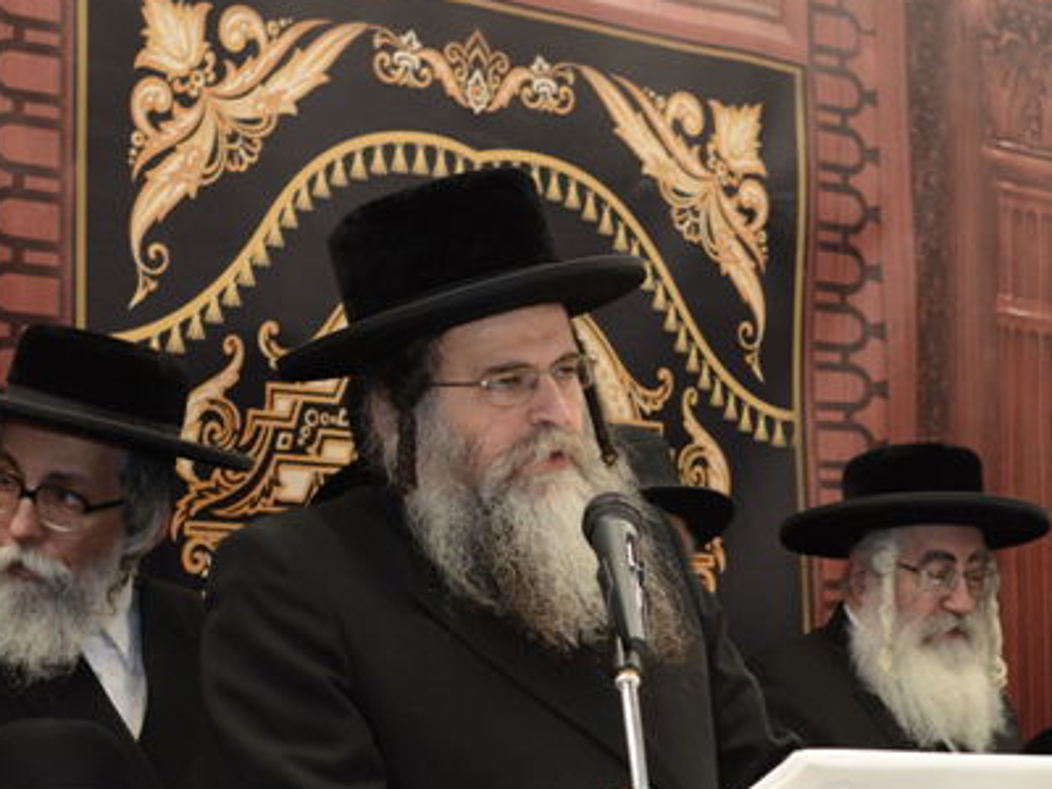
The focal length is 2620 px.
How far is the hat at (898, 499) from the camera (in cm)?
355.0
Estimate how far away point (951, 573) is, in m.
3.48
